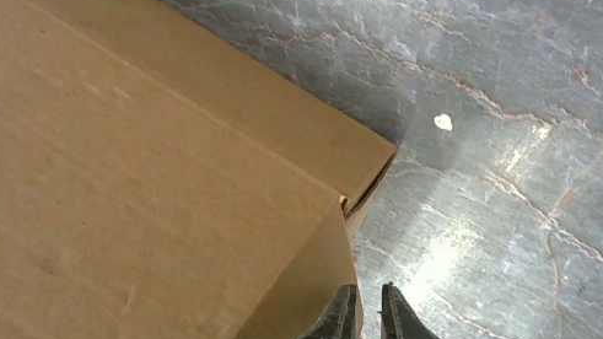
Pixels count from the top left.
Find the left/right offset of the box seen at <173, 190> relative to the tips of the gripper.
Roughly 2.2 inches left for the box seen at <173, 190>.

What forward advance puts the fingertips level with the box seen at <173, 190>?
0.7 inches from the fingertips.

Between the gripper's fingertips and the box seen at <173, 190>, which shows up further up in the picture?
The box seen at <173, 190> is further up in the picture.

